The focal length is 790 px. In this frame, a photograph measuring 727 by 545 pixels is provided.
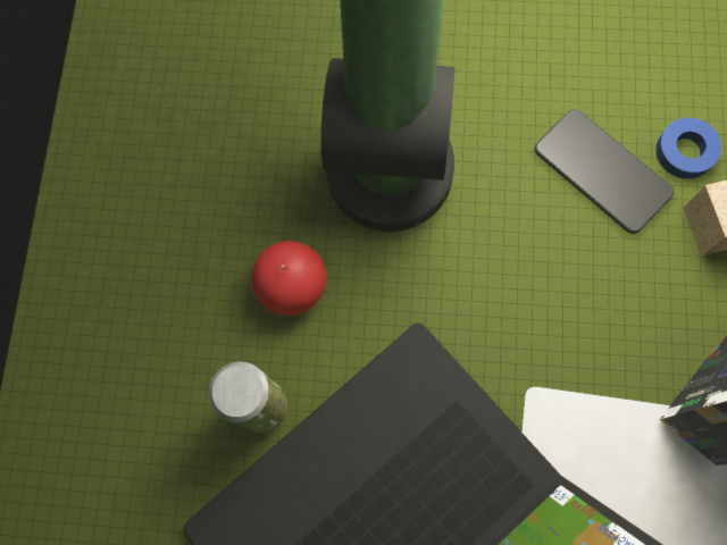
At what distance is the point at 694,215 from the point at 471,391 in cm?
30.3

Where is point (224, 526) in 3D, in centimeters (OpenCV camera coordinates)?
(-13.7, 25.0, 78.0)

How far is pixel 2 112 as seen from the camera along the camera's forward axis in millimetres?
1739

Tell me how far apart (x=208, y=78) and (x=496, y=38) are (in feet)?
1.12

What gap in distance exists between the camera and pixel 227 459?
0.81m

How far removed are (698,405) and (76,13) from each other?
81.8 centimetres

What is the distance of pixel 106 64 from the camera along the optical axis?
0.94 metres

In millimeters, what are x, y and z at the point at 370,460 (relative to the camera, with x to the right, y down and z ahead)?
(7, 188, 791)

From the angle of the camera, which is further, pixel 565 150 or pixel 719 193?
pixel 565 150

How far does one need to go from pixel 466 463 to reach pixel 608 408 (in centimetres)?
15.8

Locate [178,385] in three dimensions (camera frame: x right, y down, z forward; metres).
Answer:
(-0.194, 0.119, 0.831)

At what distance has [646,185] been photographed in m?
0.86

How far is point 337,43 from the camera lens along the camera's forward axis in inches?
36.71

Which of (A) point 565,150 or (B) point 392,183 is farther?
(A) point 565,150

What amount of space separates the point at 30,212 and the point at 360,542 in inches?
47.59

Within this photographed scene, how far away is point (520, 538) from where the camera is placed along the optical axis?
742 mm

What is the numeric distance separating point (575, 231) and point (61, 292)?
1.850 feet

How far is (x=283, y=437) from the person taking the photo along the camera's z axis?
802mm

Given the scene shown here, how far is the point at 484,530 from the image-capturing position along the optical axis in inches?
30.22

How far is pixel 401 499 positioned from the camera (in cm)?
78.0
